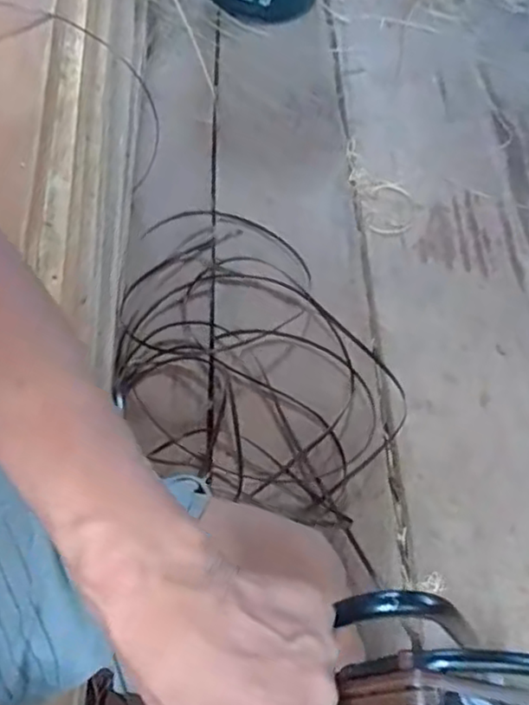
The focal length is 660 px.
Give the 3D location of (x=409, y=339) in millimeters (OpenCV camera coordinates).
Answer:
(231, -11, 1071)

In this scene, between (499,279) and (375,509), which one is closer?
(375,509)

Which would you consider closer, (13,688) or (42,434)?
(42,434)

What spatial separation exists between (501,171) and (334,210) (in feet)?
1.16

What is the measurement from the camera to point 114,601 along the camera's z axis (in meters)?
0.24

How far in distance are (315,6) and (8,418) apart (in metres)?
1.66

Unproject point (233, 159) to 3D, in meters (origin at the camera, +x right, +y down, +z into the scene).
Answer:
(-0.061, -0.356, 1.334)

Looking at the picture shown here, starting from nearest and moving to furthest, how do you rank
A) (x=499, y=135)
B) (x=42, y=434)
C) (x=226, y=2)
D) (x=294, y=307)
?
(x=42, y=434)
(x=294, y=307)
(x=499, y=135)
(x=226, y=2)

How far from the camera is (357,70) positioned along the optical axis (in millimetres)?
1501

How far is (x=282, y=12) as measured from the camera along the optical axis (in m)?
1.60

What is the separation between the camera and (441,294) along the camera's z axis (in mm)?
1145

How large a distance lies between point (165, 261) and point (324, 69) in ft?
2.17

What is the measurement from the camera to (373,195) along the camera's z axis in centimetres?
127.9

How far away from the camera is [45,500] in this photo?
259mm

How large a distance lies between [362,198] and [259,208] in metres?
0.19

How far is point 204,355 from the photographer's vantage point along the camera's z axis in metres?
1.03

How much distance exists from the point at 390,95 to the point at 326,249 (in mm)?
485

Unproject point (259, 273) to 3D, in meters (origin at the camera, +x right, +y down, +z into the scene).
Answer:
(-0.010, -0.122, 1.138)

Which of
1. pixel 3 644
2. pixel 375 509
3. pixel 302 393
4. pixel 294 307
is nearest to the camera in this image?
pixel 3 644

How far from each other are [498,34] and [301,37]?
46.3 cm

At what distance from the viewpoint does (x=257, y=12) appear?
1.61 m

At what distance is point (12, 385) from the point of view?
0.890 feet
